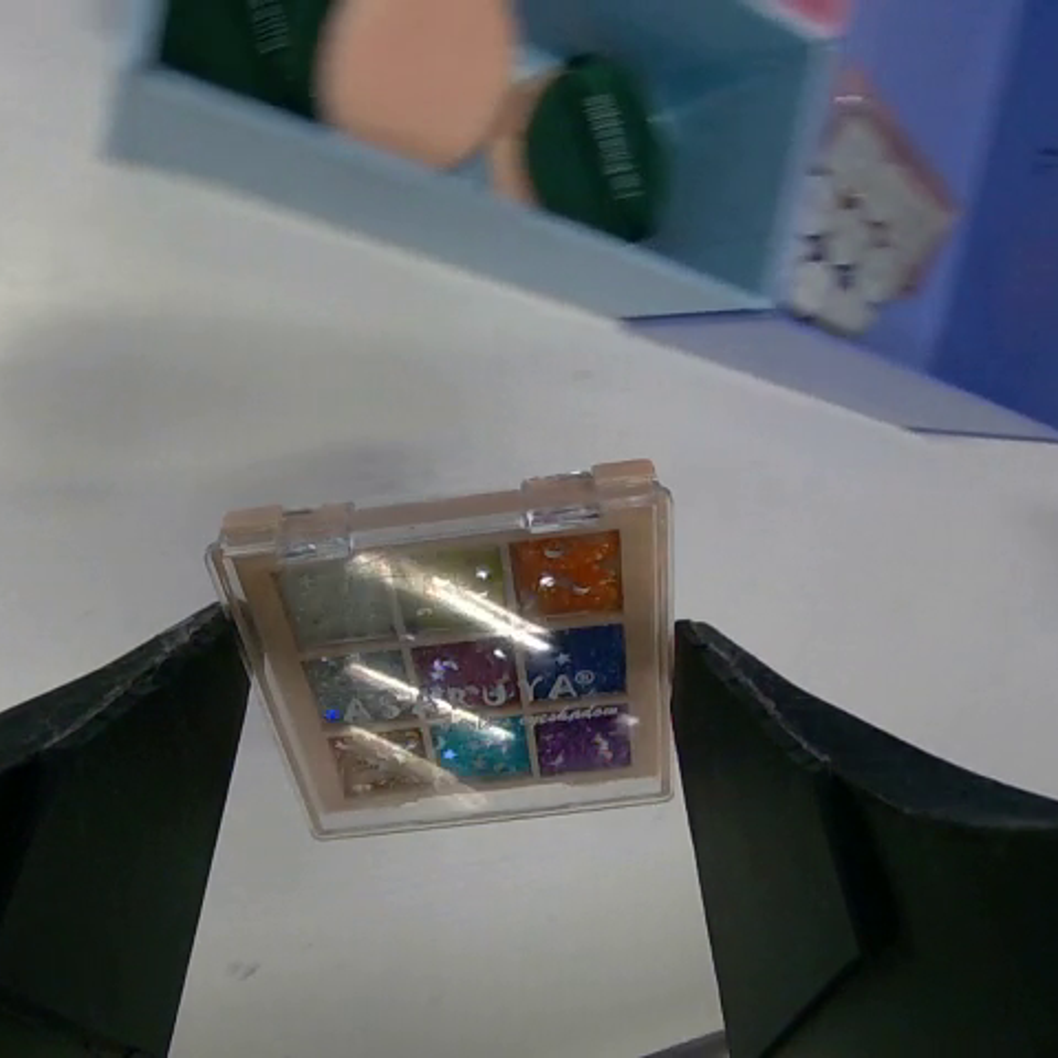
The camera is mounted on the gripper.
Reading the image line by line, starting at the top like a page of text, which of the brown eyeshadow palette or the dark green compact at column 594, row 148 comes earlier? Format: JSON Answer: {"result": "the dark green compact"}
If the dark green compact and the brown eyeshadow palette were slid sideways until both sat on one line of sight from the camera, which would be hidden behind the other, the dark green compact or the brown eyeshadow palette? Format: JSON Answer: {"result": "the dark green compact"}
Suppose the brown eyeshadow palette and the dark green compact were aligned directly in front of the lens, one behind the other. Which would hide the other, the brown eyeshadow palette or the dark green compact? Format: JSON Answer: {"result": "the brown eyeshadow palette"}
